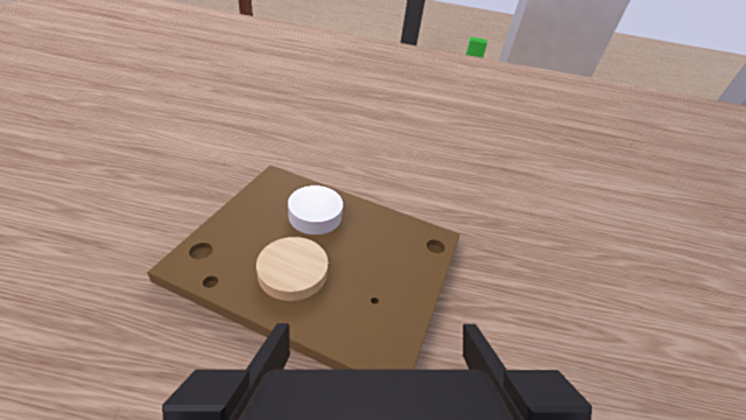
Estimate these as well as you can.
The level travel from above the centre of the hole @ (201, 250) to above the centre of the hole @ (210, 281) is 0.031 m.
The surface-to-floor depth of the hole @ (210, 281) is 0.006 m.
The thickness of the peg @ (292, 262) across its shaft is 0.049 m.
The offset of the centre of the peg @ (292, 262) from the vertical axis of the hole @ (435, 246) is 0.116 m.
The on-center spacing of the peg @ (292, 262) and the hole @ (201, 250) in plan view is 0.070 m.
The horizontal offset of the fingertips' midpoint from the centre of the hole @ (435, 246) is 0.145 m.
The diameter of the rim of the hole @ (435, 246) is 0.015 m.
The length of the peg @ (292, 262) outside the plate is 0.011 m.
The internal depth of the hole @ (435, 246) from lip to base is 0.006 m.
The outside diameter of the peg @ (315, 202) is 0.044 m.
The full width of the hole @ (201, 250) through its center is 0.016 m.
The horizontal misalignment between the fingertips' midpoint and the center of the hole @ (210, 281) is 0.132 m.
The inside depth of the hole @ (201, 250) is 0.006 m.
